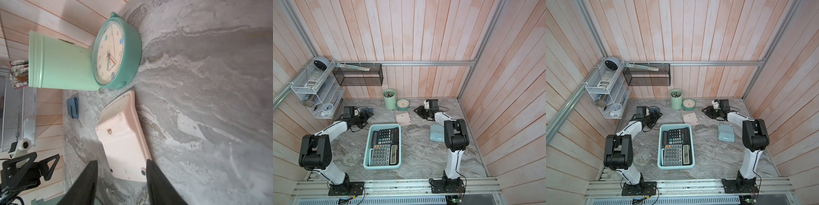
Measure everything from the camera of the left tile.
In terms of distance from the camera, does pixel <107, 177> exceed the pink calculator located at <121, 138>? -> Yes.
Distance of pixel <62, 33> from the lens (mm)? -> Roughly 357 millimetres.
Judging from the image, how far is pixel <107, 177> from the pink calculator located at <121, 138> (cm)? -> Around 14.8 centimetres, point to point.
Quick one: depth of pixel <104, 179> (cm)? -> 29.2 centimetres from the camera.
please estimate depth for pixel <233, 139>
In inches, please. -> About 4.9 inches from the camera.
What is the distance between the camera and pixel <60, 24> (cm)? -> It's 32.4 centimetres away.
